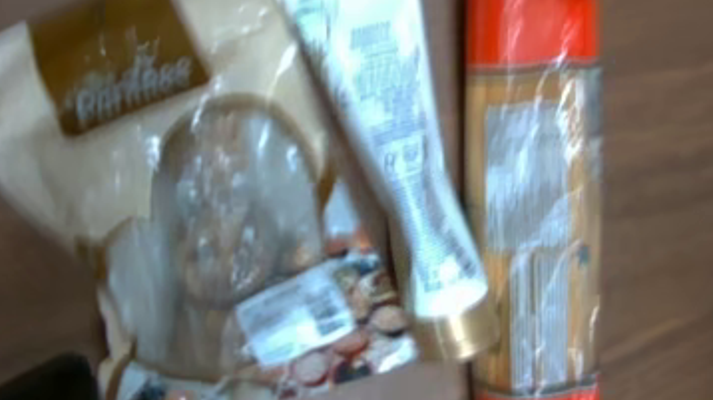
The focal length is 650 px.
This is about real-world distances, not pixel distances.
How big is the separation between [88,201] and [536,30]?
9.32 inches

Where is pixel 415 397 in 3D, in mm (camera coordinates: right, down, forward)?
(36, 116, 389)

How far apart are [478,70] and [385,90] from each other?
5.4 cm

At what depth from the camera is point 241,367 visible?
338mm

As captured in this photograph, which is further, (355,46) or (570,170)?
(570,170)

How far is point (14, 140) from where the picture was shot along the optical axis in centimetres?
32.2

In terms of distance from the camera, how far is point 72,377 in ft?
0.311

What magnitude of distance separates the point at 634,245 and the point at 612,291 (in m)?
0.033

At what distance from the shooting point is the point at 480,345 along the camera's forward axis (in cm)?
33.7

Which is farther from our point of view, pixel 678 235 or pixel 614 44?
pixel 678 235

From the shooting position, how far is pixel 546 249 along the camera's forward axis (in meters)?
0.345

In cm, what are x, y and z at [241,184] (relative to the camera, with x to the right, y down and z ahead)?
(-5.6, -0.8, 33.2)

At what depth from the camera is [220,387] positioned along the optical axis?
1.119 ft

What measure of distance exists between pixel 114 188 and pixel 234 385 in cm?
11.6

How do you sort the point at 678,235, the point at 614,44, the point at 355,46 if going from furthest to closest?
the point at 678,235
the point at 614,44
the point at 355,46

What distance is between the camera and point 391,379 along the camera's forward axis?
0.383 m

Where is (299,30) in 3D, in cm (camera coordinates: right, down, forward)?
(-2.7, -8.4, 32.1)

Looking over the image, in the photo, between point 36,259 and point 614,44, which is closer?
point 36,259

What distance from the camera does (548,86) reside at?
0.330 meters

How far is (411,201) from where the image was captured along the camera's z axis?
316mm

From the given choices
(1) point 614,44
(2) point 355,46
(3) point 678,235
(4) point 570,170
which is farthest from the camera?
(3) point 678,235

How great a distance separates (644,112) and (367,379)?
0.234 metres

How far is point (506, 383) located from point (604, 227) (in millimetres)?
116
